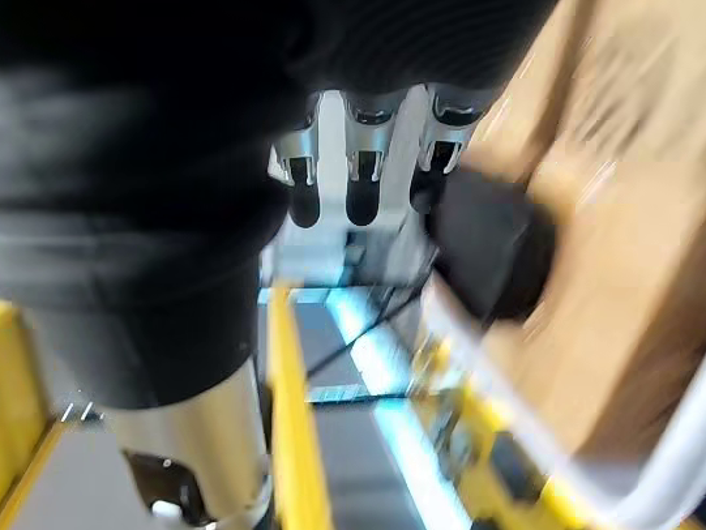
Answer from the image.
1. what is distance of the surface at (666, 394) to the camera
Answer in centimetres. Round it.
29
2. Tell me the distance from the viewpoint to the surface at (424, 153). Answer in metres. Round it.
0.15
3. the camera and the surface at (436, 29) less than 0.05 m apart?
no
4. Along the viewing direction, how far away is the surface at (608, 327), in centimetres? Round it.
29
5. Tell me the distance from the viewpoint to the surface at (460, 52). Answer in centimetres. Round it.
7
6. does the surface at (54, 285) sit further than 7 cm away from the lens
no
